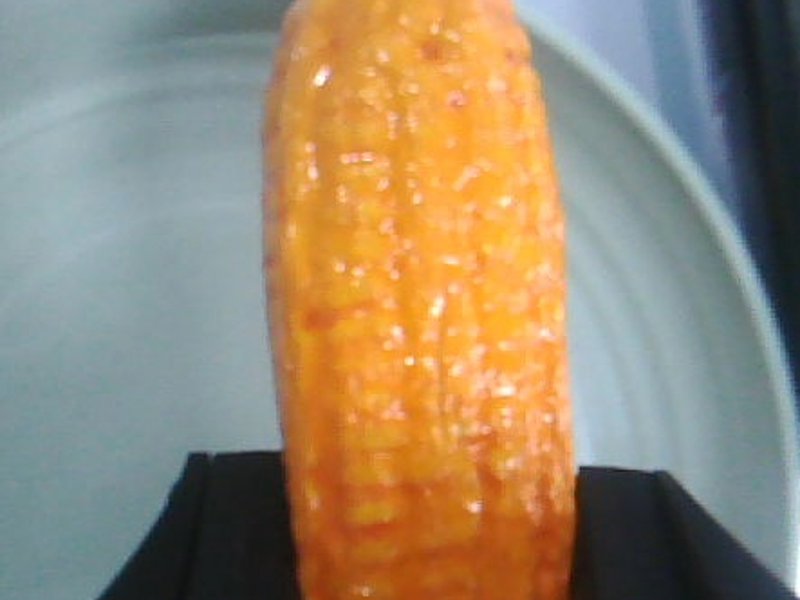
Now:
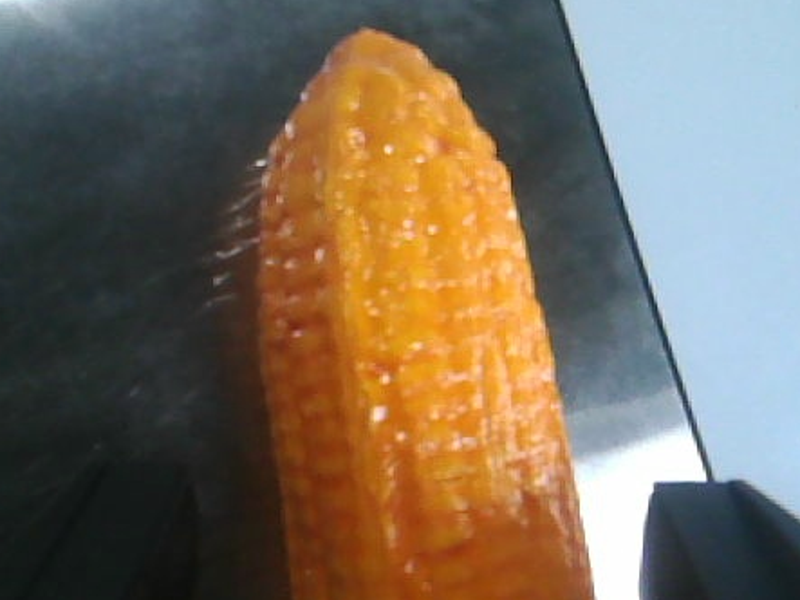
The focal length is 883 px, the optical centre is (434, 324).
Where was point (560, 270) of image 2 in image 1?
out of view
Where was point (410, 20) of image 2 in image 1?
out of view
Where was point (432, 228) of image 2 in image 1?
moved
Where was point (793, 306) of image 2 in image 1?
out of view
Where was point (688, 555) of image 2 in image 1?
on the gripper
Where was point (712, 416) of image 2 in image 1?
out of view
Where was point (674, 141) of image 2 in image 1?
out of view
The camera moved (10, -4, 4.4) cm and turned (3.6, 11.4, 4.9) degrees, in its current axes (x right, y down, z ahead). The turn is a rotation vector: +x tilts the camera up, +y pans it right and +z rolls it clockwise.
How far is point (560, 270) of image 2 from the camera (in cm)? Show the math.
Same point in image 1: out of view, so can't triangulate
Estimated depth: about 17.0 cm
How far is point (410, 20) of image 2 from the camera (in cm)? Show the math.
Same point in image 1: out of view, so can't triangulate
Estimated depth: about 16.5 cm
